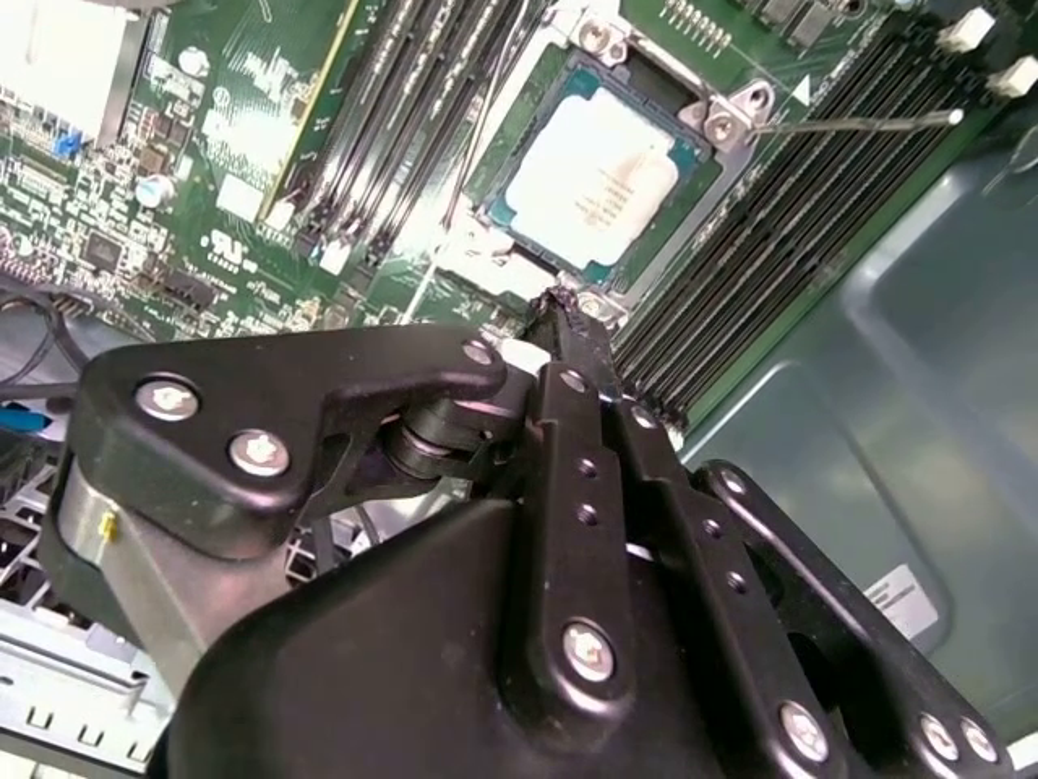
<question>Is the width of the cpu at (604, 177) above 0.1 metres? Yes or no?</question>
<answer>No.</answer>
